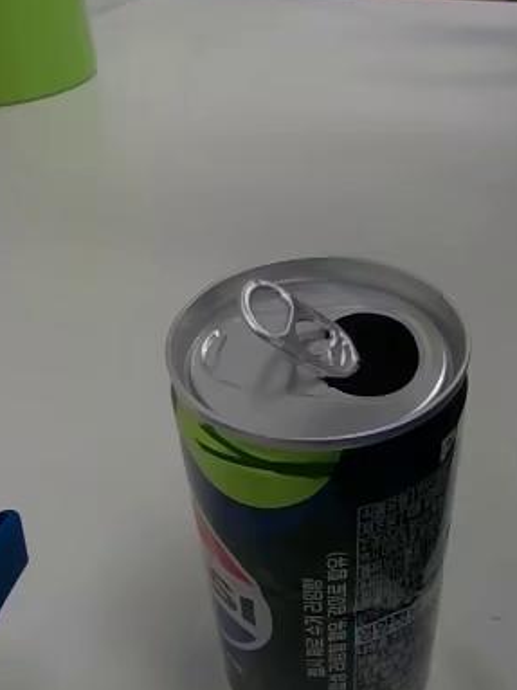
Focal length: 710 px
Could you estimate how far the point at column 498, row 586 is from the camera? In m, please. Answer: 0.195 meters.
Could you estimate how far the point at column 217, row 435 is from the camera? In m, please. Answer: 0.112 meters.
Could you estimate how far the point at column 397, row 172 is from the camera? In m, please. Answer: 0.413 meters.
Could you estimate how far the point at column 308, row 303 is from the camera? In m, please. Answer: 0.137 meters.
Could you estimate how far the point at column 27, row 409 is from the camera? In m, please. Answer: 0.270 meters.
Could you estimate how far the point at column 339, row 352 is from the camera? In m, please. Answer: 0.125 meters.
